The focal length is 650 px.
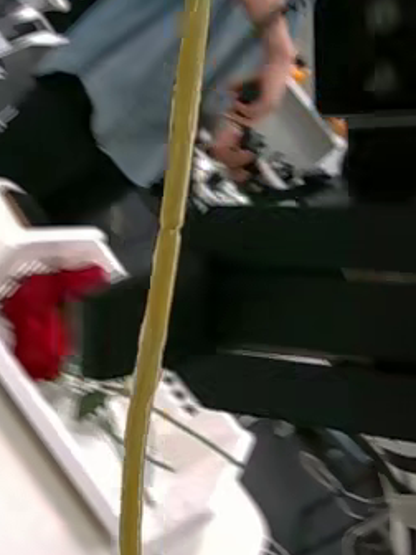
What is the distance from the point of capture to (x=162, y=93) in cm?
139.5

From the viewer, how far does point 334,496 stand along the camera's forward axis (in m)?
3.800

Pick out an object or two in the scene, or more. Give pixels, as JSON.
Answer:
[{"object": "yellow-green stem", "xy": [162, 271]}]

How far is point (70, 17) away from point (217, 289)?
2.169 m

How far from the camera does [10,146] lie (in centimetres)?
146.4

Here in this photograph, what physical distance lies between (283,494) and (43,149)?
2498 mm

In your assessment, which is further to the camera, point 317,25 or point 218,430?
point 218,430

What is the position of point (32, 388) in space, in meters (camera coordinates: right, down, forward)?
(-0.185, 0.118, 0.663)

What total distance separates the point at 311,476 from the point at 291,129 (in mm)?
2989

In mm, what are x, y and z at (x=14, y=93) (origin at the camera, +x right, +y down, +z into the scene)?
(-659, -627, 2166)

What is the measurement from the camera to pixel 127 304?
16.8 centimetres

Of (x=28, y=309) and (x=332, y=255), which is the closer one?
(x=332, y=255)

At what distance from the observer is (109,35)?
1.360 m

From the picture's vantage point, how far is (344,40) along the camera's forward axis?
0.654 ft

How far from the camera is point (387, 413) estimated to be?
0.185m

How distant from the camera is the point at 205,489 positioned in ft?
2.383

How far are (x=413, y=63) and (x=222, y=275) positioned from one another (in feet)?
0.269

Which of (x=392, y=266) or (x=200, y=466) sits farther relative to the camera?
(x=200, y=466)
